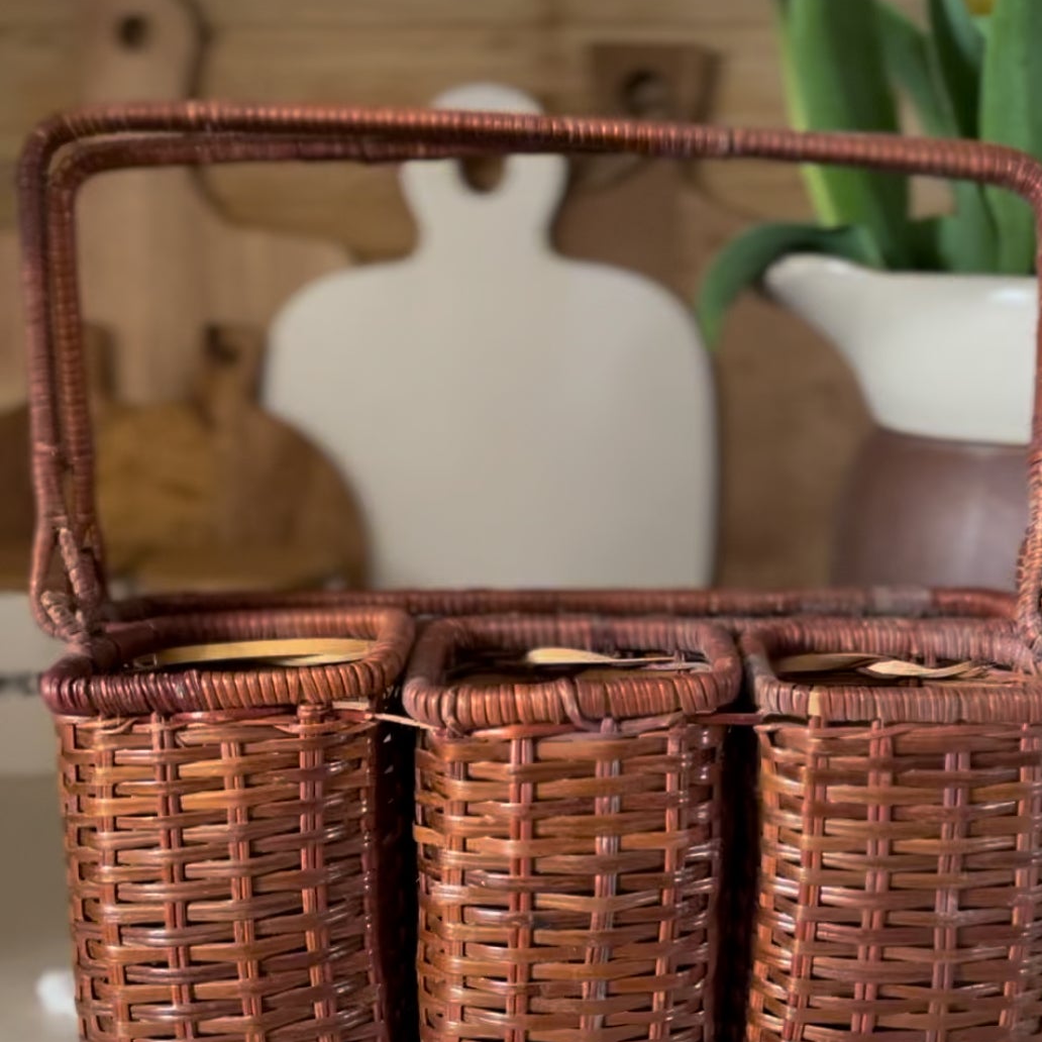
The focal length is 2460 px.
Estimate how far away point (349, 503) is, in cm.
92.4
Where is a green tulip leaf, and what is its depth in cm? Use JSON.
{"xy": [843, 71], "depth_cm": 73.2}
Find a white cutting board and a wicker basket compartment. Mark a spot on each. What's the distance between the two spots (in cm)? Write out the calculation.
White cutting board: at (505, 397), depth ≈ 91.3 cm
Wicker basket compartment: at (233, 892), depth ≈ 55.7 cm
Difference in the image plane ≈ 16.7 cm
Depth difference = 91.3 - 55.7 = 35.6 cm
Straight-line distance = sqrt(difference in the image plane^2 + depth difference^2) = sqrt(16.7^2 + 35.6^2) = 39.3 cm
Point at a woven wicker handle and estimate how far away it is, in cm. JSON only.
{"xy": [445, 136], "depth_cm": 59.6}
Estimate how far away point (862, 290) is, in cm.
71.5
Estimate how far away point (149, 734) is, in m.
0.55
